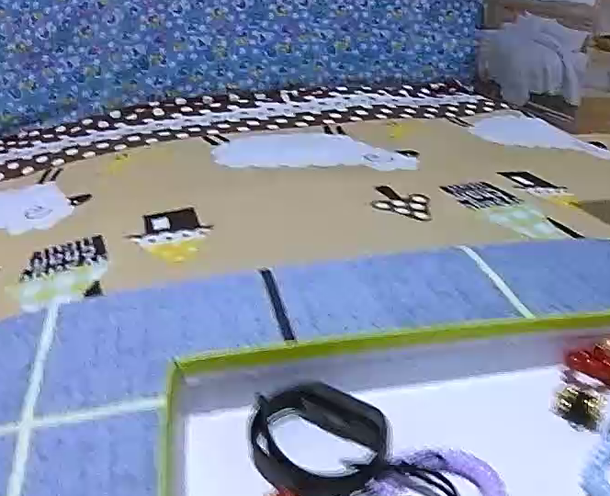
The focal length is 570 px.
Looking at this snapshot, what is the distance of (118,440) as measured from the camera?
25.9 centimetres

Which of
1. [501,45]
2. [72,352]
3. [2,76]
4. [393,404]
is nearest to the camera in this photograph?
[393,404]

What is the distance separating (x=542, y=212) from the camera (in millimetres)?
719

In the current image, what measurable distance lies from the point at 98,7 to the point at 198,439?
47.38 inches

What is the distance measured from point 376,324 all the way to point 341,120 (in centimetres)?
92.9

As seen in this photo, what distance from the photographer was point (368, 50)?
1.424m

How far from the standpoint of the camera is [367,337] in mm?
277

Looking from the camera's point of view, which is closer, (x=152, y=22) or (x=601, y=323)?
(x=601, y=323)

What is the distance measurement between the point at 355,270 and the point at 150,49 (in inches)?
41.72

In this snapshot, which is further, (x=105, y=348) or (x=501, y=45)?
(x=501, y=45)

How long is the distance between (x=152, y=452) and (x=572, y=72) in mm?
1262

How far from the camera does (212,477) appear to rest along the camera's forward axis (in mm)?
234

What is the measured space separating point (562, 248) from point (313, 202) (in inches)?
14.75

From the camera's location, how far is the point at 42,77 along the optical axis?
1184 mm

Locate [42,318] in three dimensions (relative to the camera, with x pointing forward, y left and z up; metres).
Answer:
(0.369, 0.187, -0.040)

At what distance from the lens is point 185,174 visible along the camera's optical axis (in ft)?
2.917

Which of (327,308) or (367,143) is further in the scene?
(367,143)

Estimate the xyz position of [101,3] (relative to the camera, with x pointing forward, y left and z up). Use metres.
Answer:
(1.164, 0.481, 0.579)

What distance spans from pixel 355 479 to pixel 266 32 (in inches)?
50.43

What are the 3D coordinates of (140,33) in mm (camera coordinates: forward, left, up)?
(1226, 396, 513)

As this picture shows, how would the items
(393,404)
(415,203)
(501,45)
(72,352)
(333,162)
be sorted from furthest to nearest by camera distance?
(501,45), (333,162), (415,203), (72,352), (393,404)

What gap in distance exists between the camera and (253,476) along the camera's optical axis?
0.233 m

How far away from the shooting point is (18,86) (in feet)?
3.838
